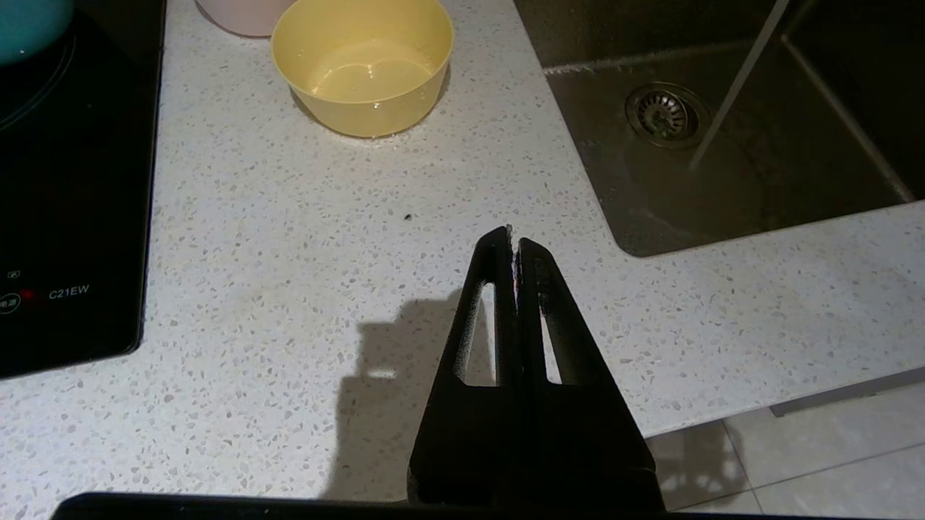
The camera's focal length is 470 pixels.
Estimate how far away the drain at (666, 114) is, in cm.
60.0
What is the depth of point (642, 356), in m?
0.268
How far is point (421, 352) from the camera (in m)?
0.264
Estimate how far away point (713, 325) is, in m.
0.278
